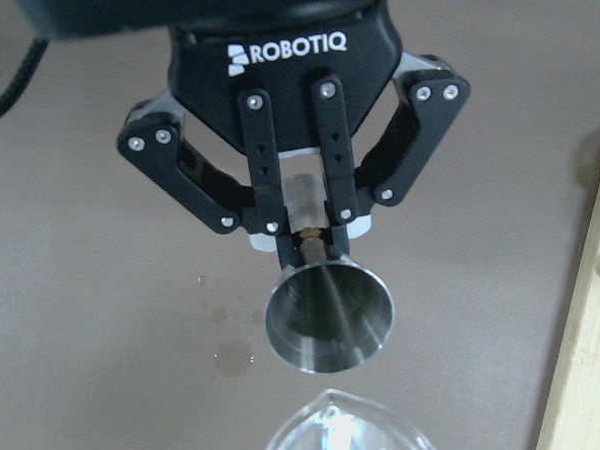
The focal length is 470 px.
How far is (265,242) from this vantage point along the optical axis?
22.5 cm

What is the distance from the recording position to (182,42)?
163 millimetres

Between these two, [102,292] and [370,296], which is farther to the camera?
[102,292]

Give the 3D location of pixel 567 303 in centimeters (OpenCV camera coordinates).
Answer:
(22.4, 6.6, 39.0)

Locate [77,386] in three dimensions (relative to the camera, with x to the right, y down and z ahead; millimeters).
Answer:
(-173, 126, 365)

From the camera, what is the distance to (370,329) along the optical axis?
19.2 cm

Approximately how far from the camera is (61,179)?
354mm

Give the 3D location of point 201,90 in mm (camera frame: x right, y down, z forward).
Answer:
(-37, -50, 175)

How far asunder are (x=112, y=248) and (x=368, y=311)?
24.0 cm

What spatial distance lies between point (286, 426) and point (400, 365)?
0.103 m

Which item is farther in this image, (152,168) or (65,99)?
(65,99)

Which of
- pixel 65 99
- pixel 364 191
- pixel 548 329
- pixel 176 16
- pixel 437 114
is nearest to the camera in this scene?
pixel 176 16

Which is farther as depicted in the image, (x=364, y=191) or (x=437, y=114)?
(x=364, y=191)

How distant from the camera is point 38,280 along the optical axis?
14.08 inches

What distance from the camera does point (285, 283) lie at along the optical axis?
193mm

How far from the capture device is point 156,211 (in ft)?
1.183

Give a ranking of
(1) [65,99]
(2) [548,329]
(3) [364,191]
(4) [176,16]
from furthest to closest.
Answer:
(2) [548,329]
(1) [65,99]
(3) [364,191]
(4) [176,16]

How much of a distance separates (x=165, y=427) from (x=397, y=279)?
0.219 m

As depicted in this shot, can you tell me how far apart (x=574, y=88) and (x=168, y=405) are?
414mm

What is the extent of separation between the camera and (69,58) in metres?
0.348

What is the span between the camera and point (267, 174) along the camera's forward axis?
0.195 meters

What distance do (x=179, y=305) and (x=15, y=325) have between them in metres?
0.124

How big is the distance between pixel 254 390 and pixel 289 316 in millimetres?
203
